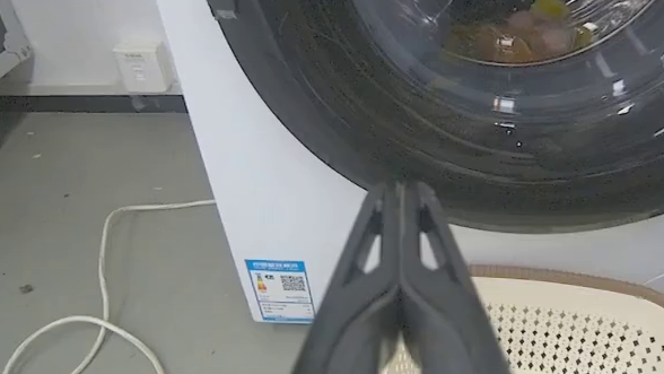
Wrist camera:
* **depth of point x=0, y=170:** 1149 millimeters.
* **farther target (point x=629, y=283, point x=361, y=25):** Point x=629, y=283.
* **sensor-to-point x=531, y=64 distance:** 469 millimeters.
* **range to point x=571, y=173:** 446 millimeters.
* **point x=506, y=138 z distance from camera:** 461 millimeters.
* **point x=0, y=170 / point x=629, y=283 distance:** 1131 millimeters.
